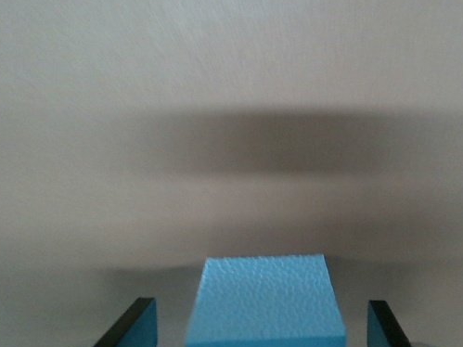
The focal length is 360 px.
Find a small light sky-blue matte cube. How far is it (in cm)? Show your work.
Location: (266, 319)
Edge pixels: (189, 322), (342, 322)
Size in the image = 342 − 189 = 153 px
Actual size ≈ 5.6 cm
Distance = focal length × actual size ÷ size in the image = 360 × 5.6 ÷ 153 = 13.2 cm
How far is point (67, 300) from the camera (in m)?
0.178
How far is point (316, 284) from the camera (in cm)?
15.3
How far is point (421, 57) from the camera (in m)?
0.157
